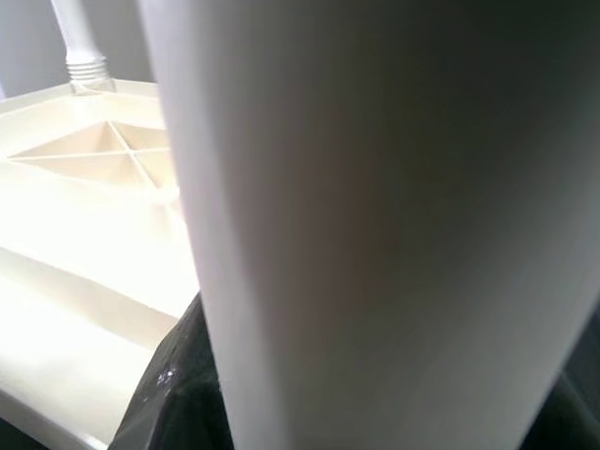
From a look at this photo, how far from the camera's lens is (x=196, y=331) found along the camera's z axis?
0.066 m

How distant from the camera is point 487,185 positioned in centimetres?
4.5

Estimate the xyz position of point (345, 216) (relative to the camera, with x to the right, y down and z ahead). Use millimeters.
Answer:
(5, -1, 48)

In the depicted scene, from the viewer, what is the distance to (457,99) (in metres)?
0.041

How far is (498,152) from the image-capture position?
4.3 cm

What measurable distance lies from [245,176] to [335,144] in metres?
0.012

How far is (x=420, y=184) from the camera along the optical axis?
0.147 feet

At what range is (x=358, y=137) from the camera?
0.044m

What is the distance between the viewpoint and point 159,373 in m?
0.063

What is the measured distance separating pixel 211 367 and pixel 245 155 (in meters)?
0.035

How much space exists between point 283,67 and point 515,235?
0.114 ft

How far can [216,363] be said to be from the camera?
0.064 metres

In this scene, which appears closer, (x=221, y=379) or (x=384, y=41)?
(x=384, y=41)

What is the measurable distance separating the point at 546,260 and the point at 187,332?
56 mm

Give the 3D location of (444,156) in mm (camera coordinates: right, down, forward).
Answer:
(16, -8, 43)

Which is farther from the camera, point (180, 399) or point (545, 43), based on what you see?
point (180, 399)

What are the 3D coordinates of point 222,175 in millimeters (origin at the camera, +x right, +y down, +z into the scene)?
(-10, -7, 52)

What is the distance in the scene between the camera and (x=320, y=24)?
41 mm

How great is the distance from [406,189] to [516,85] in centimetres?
1.5

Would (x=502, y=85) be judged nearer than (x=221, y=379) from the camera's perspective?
Yes
